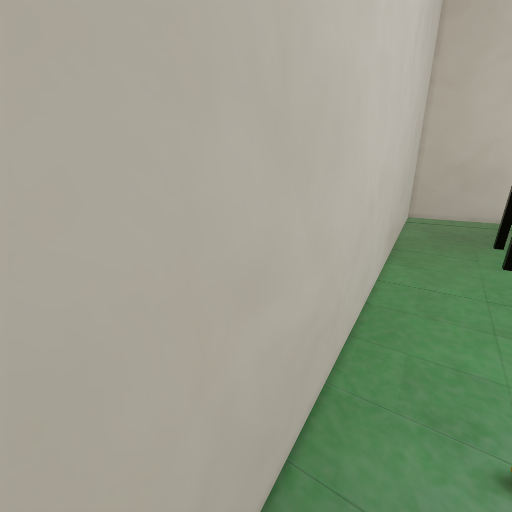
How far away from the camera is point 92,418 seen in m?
0.26

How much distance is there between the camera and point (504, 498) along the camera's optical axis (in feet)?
2.25

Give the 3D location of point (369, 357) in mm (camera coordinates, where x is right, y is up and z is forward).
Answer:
(517, -463, 1168)

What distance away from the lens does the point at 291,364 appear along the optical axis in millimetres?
706

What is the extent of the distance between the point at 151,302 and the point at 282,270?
324 millimetres

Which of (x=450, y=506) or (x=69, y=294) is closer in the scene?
(x=69, y=294)

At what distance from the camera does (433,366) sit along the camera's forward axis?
1.10 m

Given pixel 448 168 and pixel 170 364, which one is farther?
pixel 448 168

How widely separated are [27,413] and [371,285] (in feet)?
5.74

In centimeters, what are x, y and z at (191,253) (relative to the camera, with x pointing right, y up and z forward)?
(-8.5, 0.3, 33.7)

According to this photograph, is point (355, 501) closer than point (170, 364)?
No

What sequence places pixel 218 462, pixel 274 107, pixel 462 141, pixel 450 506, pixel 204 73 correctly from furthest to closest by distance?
pixel 462 141, pixel 450 506, pixel 218 462, pixel 274 107, pixel 204 73

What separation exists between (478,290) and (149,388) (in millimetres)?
2017

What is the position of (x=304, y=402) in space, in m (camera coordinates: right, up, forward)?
(0.164, -0.495, 0.865)

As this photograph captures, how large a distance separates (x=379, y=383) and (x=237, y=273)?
944mm

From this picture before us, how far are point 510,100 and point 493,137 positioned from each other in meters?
0.33

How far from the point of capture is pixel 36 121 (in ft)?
0.62

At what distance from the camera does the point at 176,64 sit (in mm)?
275

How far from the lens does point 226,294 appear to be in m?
0.41

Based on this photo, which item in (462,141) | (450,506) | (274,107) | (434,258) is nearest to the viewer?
(274,107)

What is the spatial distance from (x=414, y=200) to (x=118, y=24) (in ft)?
12.03

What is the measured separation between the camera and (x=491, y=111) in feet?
8.41

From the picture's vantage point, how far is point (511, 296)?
153.7 cm
